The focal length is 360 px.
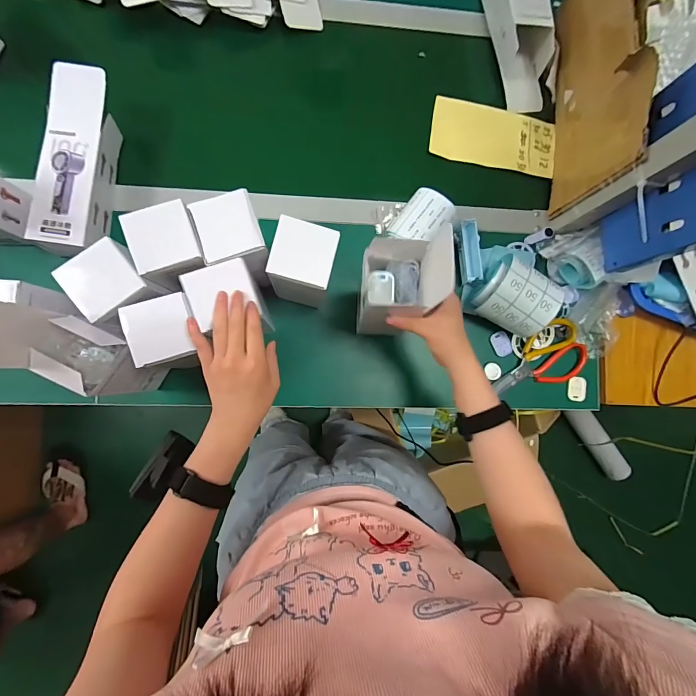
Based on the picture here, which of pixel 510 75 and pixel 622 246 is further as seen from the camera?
pixel 510 75

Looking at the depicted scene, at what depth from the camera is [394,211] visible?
590 mm

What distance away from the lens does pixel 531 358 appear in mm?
604

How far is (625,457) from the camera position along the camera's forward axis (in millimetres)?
1309

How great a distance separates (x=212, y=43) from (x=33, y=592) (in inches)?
60.37

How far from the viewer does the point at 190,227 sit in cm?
40.8

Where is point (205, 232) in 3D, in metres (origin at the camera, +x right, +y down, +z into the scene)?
(-0.161, -0.130, 0.410)

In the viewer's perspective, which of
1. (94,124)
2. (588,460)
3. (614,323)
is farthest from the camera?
(588,460)

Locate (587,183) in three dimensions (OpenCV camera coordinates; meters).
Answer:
(0.352, -0.241, 0.533)

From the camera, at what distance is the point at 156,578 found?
326 mm

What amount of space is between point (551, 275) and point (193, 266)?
554 millimetres

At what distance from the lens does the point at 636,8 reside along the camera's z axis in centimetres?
46.4

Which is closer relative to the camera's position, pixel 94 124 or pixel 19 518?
pixel 94 124

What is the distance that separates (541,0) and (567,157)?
24.1cm

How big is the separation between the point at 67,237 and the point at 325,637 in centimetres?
55.4

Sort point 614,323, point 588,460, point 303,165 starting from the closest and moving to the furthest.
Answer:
1. point 614,323
2. point 303,165
3. point 588,460

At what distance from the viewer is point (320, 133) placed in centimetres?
74.6

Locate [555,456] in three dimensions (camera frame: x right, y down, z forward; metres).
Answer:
(0.865, 0.452, 1.515)

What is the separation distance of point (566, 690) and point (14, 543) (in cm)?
115.0

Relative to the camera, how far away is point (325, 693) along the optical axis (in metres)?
0.17

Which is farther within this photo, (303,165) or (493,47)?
(303,165)

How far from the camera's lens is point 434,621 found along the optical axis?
0.20m

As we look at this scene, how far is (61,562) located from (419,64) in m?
1.67
